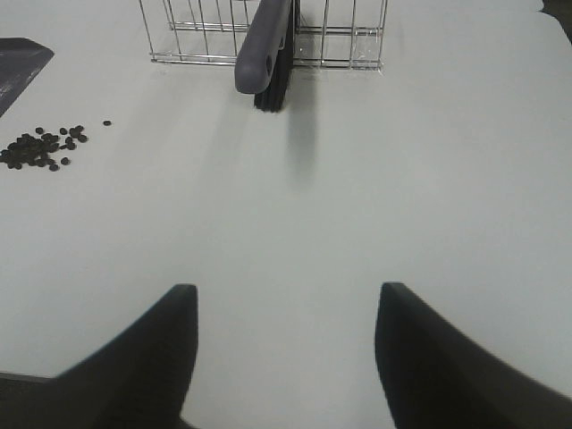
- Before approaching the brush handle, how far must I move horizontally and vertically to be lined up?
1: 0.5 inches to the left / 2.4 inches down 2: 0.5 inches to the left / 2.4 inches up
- 2: 0.5 inches to the left / 2.4 inches up
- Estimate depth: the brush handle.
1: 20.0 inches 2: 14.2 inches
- 2: 14.2 inches
